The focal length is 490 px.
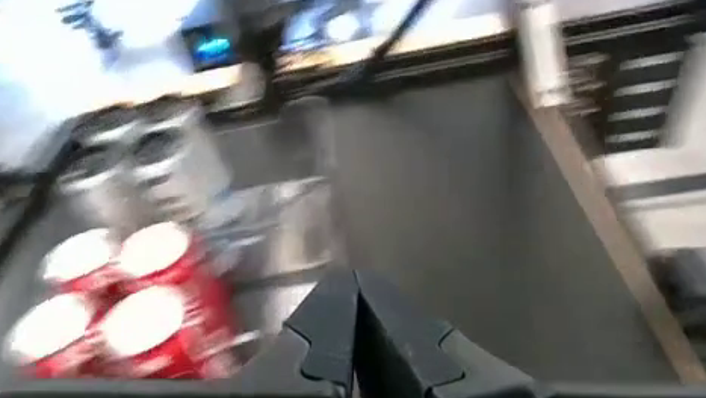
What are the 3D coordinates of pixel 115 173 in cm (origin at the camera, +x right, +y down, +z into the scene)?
(-21.4, -2.3, 42.1)

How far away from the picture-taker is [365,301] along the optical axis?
0.087 m

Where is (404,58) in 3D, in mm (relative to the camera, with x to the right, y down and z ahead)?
(80, -225, 799)

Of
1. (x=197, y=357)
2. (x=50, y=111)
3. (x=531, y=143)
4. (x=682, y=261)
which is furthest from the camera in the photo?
(x=50, y=111)

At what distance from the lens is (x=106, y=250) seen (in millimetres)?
390

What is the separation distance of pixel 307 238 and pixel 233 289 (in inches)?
3.95

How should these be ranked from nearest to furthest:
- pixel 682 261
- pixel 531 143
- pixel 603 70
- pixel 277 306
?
pixel 682 261, pixel 277 306, pixel 531 143, pixel 603 70

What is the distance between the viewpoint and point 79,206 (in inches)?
26.50

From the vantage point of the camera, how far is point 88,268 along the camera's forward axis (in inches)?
14.91

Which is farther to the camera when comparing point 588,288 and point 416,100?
point 416,100

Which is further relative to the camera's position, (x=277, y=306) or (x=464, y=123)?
(x=464, y=123)

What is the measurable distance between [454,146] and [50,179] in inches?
23.83

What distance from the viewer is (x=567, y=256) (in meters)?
0.480

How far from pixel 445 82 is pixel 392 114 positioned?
10.6 cm

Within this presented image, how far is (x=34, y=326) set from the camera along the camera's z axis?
1.105ft

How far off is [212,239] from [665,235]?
153.4 centimetres

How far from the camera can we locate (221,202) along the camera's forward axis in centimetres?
47.1

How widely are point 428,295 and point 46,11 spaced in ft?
13.313

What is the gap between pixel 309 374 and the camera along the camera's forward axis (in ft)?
0.198

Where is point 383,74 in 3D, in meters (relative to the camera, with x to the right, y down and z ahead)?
(0.046, -0.196, 0.786)

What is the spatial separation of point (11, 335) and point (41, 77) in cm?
373.4

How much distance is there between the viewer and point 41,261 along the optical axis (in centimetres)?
59.7

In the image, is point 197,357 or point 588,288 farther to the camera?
point 588,288
